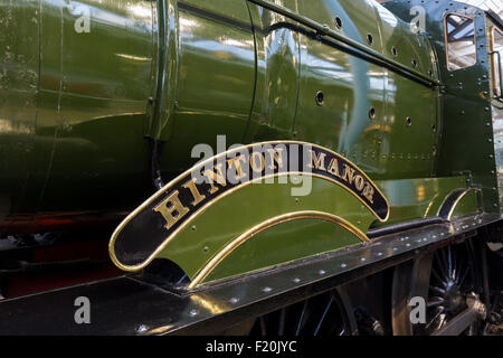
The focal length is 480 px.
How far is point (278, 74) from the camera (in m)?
3.528
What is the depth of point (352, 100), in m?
4.229
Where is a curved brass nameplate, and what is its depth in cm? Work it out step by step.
Position in the image: (222, 184)
Edge pixels: (113, 233), (345, 159)
Size in the image = √((345 - 113)² + (233 - 159)²) = 244 px
True size ≈ 140.0 cm
Depth = focal length × true size / size in the image = 480 × 140.0 / 244 = 275.4 cm
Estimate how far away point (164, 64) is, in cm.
282.3
